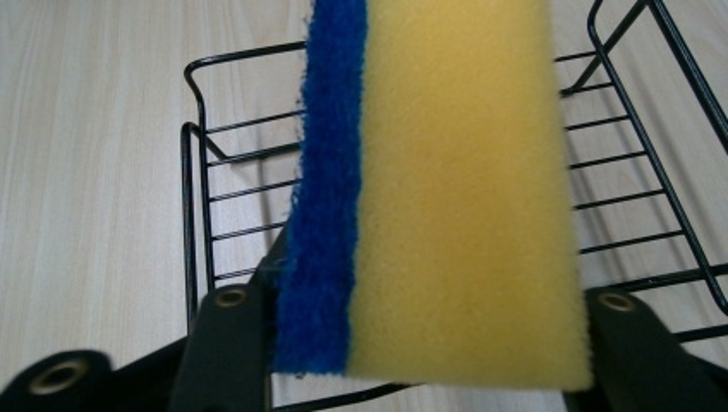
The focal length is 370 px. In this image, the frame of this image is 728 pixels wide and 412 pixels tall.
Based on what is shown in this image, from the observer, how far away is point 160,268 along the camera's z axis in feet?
0.65

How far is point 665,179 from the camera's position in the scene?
152 mm

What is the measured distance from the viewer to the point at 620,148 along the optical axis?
0.635 ft

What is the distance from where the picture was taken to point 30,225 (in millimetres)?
211

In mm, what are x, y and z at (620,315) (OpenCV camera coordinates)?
(48, 20, 68)

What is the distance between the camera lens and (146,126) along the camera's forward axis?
225 mm

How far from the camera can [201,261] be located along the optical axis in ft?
0.64

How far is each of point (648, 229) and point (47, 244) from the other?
1.038 feet

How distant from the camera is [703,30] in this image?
21.0 centimetres

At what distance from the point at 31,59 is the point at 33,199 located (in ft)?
0.35

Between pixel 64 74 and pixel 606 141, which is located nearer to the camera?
pixel 606 141

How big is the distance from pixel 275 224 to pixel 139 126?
0.11 m

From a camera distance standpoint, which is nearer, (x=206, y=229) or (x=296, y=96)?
(x=206, y=229)

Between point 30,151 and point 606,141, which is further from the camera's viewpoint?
point 30,151

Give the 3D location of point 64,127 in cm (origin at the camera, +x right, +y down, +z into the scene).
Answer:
(-18.6, -4.8, 23.0)

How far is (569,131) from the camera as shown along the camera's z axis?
19.9cm

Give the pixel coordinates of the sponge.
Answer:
[438, 187]

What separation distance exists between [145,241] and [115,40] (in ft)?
0.48
